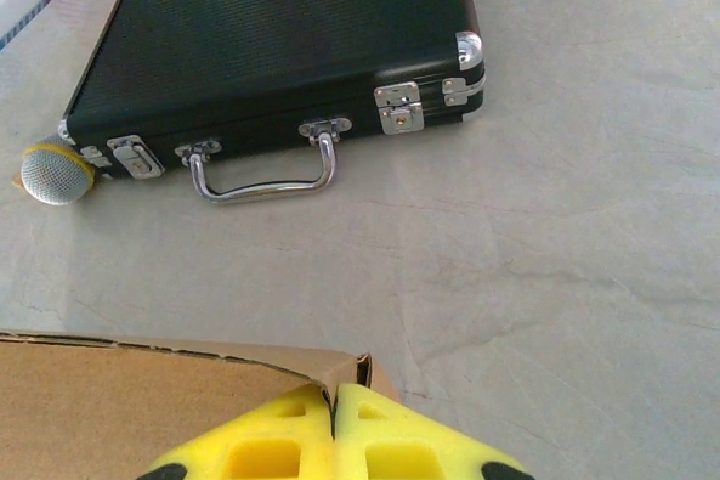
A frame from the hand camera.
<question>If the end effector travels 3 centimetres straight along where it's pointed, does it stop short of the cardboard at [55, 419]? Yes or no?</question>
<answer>no</answer>
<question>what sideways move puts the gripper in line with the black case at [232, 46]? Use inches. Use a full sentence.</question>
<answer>The TCP must translate sideways to align with the black case at [232, 46], by 2.7 inches to the left.</answer>
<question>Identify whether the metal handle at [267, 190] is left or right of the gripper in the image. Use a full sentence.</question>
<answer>To grasp the metal handle at [267, 190], the jaws have to slide left.</answer>
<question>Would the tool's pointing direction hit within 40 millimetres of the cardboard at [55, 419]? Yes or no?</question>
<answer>no</answer>
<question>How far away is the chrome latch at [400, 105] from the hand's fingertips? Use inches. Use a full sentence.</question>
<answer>The chrome latch at [400, 105] sits 9.4 inches from the gripper's fingertips.</answer>
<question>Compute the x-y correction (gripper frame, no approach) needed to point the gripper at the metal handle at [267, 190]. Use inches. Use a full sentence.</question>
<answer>It's 1.7 inches to the left and 1.8 inches down in the gripper's frame.</answer>
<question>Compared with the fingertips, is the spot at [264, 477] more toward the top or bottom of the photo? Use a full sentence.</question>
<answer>The spot at [264, 477] is nearer the bottom of the photo than the fingertips.</answer>
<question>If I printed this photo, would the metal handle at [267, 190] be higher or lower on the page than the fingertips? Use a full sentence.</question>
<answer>The metal handle at [267, 190] is higher in the photo.</answer>
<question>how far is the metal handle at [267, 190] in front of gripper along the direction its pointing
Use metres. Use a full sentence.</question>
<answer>Depth-wise, along the approach, the metal handle at [267, 190] lies in front of the fingers by 0.239 metres.</answer>
